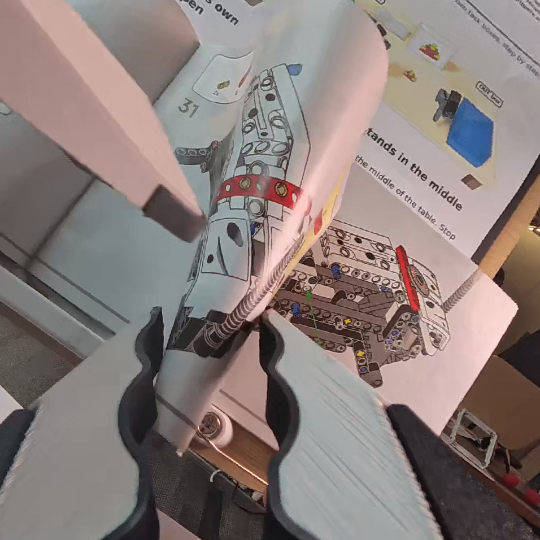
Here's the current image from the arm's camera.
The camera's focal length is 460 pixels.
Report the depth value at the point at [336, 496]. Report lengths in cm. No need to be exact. roughly 7 centimetres
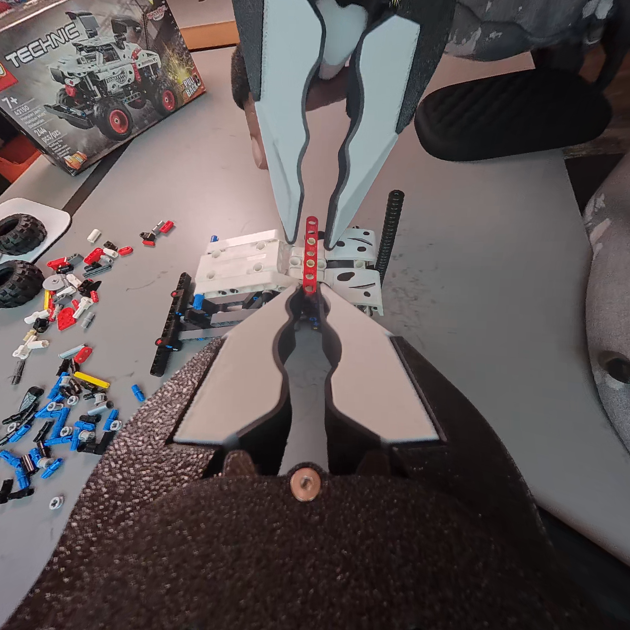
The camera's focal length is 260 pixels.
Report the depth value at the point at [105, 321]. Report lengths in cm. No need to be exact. roughly 27 centimetres
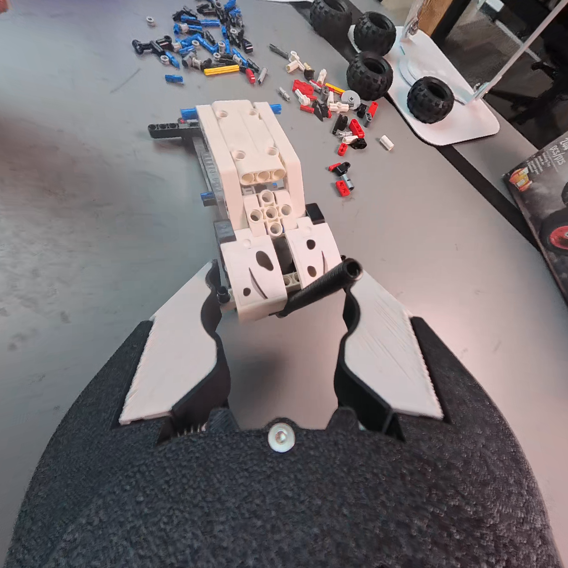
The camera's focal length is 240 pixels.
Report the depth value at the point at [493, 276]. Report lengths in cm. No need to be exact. roughly 25 centimetres
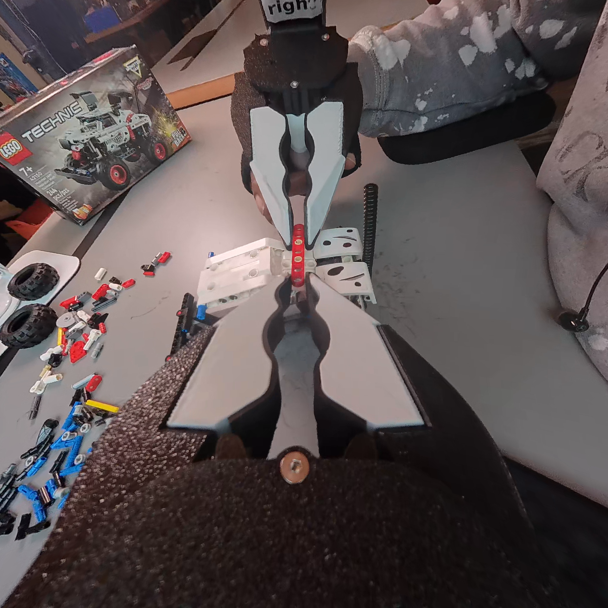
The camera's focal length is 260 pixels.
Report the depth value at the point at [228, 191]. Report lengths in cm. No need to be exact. roughly 38 centimetres
